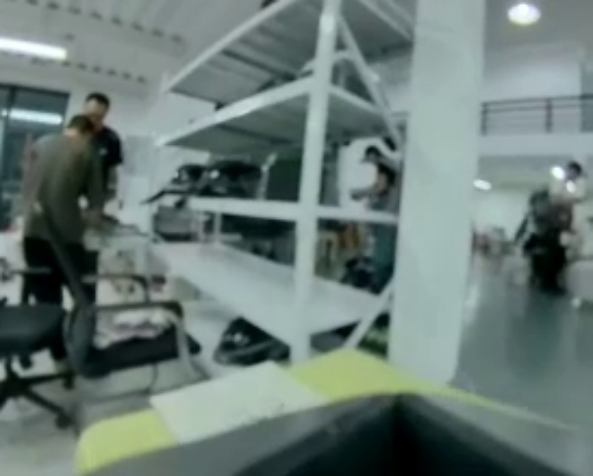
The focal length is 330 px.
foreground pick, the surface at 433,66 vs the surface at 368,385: surface at 368,385
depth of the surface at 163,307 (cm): 121.9
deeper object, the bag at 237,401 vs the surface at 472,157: surface at 472,157
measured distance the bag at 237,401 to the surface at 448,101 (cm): 117.7
